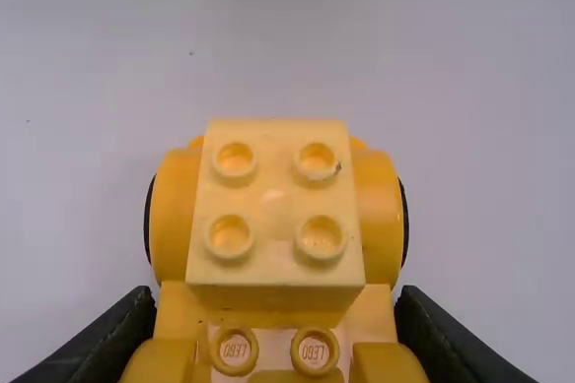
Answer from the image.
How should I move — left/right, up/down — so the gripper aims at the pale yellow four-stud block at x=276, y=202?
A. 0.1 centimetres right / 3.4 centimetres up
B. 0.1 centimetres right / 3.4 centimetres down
A. 0.1 centimetres right / 3.4 centimetres up
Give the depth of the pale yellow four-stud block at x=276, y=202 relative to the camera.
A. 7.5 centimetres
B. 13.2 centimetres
A. 7.5 centimetres
